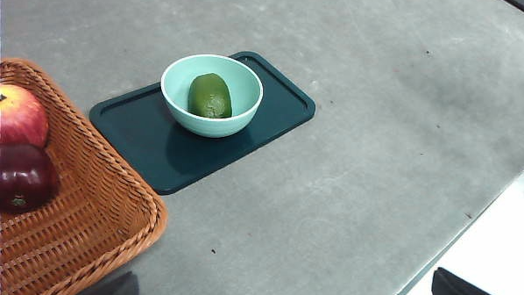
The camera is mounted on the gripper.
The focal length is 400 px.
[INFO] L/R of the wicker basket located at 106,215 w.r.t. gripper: left
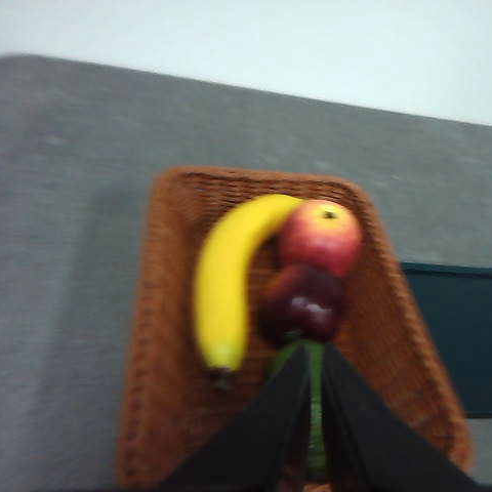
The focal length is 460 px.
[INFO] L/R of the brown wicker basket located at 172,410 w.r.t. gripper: left
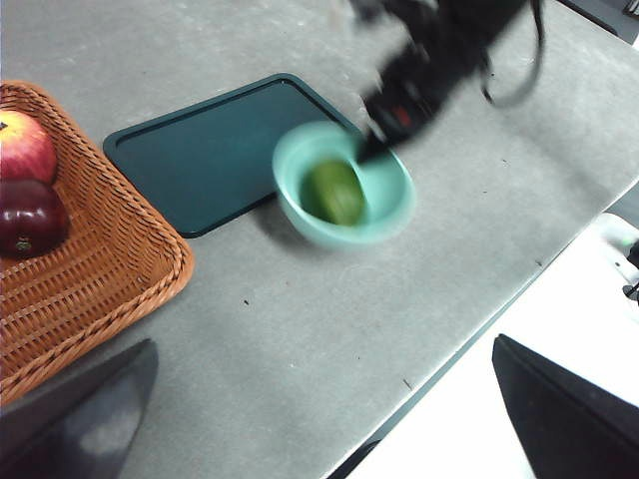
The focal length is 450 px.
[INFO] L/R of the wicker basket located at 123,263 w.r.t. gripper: left
